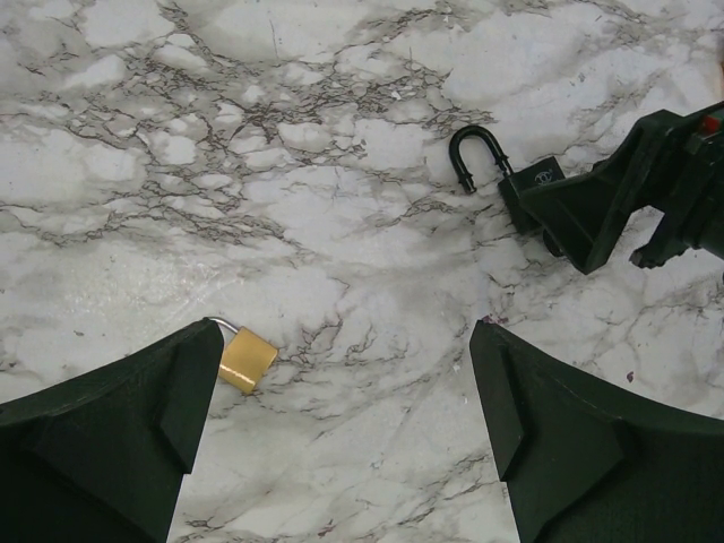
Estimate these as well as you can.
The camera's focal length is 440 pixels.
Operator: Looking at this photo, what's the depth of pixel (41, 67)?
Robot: Pixel (41, 67) sits about 29.4 centimeters away.
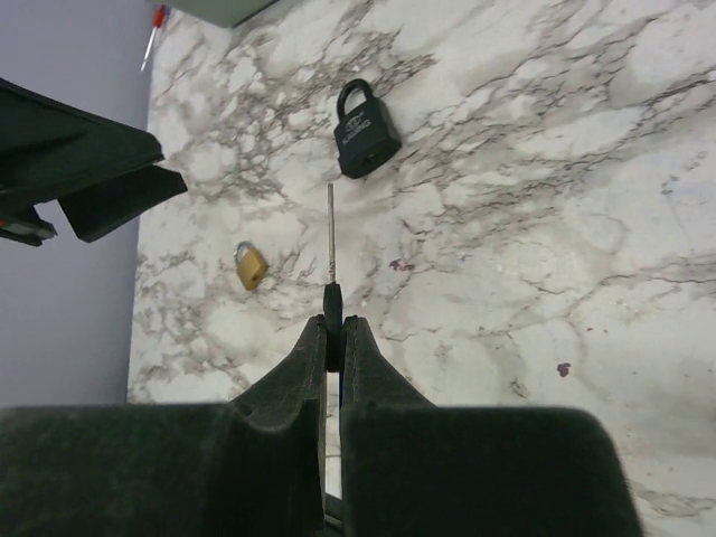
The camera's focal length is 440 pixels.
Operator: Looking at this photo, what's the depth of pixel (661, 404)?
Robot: Pixel (661, 404) sits about 24.3 centimeters away.
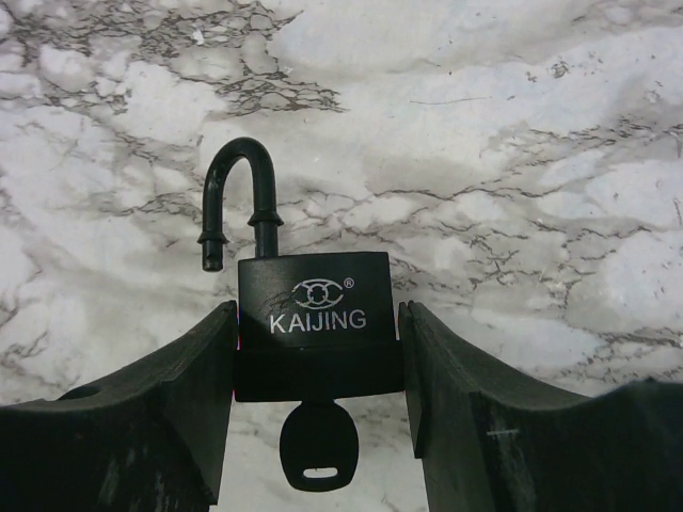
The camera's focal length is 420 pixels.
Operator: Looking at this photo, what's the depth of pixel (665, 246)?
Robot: Pixel (665, 246) sits about 18.3 centimeters away.
